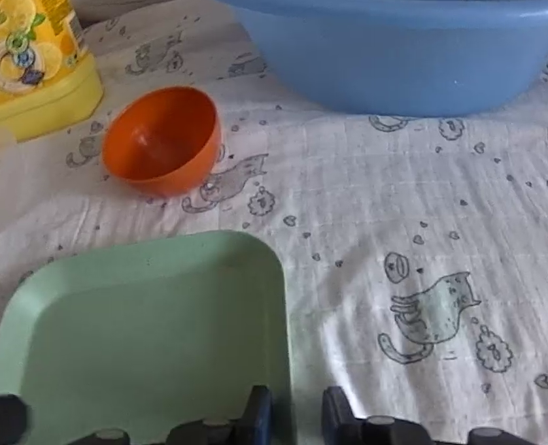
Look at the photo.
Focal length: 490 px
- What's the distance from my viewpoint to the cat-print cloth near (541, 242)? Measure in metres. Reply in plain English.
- The cat-print cloth near (541, 242) appears at a camera distance of 0.197 metres.
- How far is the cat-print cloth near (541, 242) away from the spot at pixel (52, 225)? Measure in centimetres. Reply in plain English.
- The distance from the cat-print cloth near (541, 242) to the spot at pixel (52, 225) is 26.2 centimetres.
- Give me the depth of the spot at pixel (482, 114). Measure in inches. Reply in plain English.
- The z-distance from the camera to the spot at pixel (482, 114) is 10.3 inches.
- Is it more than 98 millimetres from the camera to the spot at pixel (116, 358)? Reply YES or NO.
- YES.
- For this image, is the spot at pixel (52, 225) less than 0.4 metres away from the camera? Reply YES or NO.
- YES.
